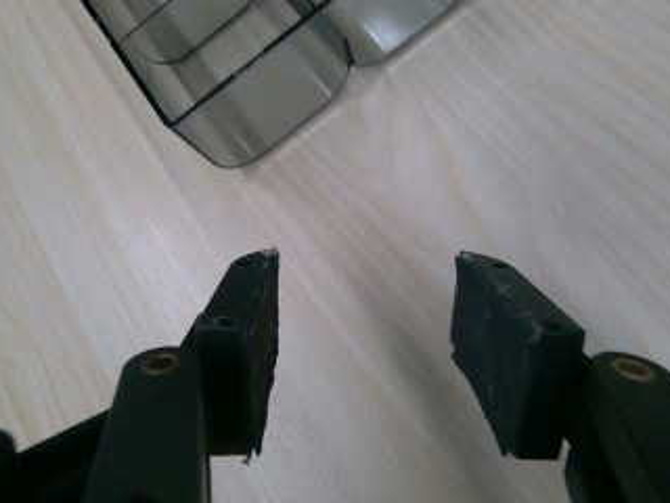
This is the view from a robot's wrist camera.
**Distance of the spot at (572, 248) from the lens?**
approx. 148 millimetres

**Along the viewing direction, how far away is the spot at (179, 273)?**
approx. 171 millimetres

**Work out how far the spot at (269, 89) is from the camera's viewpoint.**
approx. 144 millimetres

